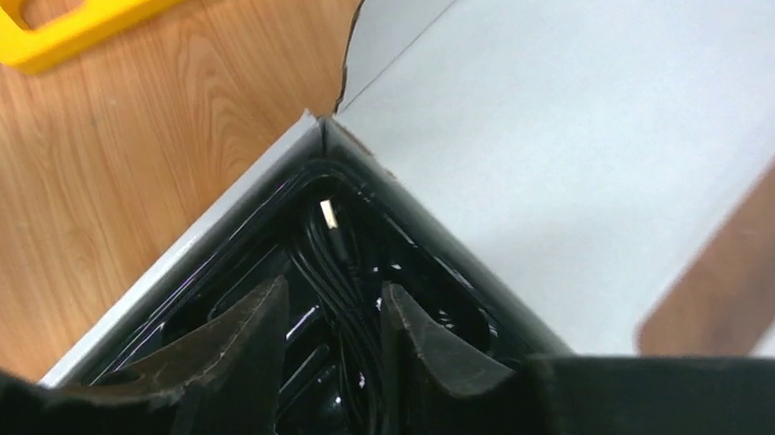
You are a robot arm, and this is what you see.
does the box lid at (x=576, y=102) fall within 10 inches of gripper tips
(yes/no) yes
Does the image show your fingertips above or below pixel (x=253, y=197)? below
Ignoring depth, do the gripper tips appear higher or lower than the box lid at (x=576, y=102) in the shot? lower
